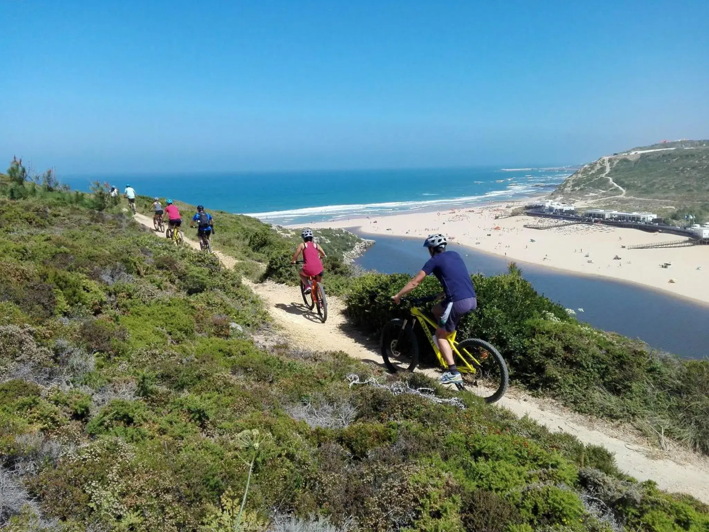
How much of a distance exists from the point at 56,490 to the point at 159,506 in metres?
0.72

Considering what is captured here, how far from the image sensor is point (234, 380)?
5.19m

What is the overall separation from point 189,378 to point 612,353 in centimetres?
585

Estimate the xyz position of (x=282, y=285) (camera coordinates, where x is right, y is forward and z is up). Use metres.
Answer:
(-2.12, 12.83, -0.57)

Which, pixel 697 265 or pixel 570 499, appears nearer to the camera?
pixel 570 499

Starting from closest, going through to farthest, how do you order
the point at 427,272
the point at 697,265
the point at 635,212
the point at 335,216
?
the point at 427,272 < the point at 697,265 < the point at 635,212 < the point at 335,216

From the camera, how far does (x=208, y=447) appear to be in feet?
12.0

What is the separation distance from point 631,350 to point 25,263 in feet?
33.2

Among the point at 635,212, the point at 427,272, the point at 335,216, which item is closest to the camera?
the point at 427,272

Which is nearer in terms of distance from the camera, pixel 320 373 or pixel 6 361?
pixel 6 361

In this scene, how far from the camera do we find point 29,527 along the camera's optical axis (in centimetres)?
264

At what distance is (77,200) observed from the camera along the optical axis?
1869 cm

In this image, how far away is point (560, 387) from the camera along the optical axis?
246 inches

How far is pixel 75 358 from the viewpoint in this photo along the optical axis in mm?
5195

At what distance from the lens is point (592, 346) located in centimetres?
655

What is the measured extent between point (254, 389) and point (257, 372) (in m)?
0.59

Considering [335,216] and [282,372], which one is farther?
[335,216]

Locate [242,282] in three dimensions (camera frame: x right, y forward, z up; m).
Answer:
(-3.09, 12.03, -0.46)

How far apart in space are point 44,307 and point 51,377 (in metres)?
1.89

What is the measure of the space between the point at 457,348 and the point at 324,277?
7.58 m

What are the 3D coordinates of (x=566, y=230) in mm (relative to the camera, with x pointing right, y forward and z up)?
(23304, 47875, 3900)

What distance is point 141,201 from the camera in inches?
1260

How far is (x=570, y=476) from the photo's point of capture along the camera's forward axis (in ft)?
11.6
